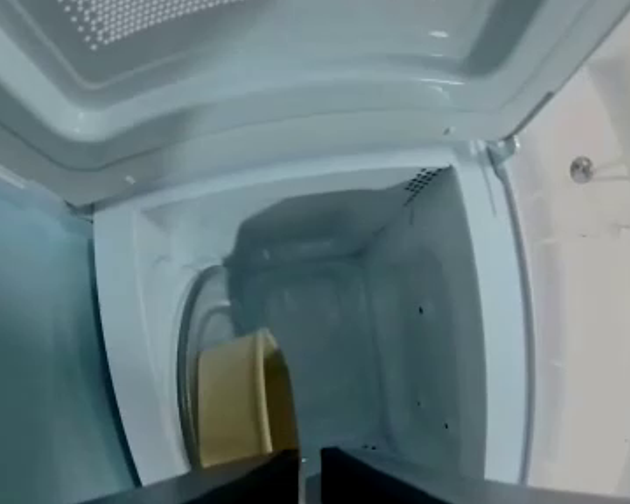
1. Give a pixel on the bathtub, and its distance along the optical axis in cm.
I don't see the bathtub anywhere in the frame.
2. What depth does the camera see the spot at column 251, row 378 at? No need to be exact. Answer in a sentence.
That's 14 centimetres.
